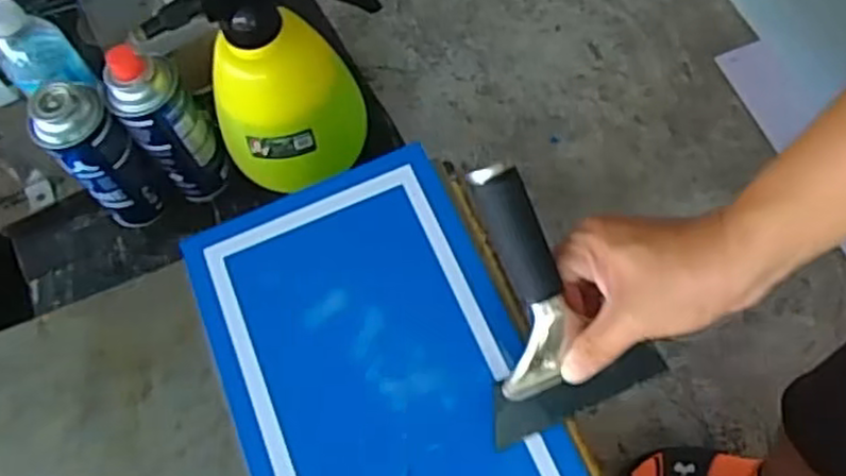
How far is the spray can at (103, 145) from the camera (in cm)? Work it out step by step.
Edges: (44, 85), (144, 226)
Physical size ≈ 16.4 cm
Apparent size = √((144 − 44)² + (226 − 85)²) = 173 px
Focal length ≈ 770 px
Distance = focal length × physical size / apparent size = 770 × 16.4 / 173 = 73.0 cm
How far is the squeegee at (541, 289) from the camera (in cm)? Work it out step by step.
Edges: (469, 172), (583, 408)
Physical size ≈ 15.7 cm
Apparent size = √((583 − 469)² + (408 − 172)²) = 262 px
Distance = focal length × physical size / apparent size = 770 × 15.7 / 262 = 46.1 cm
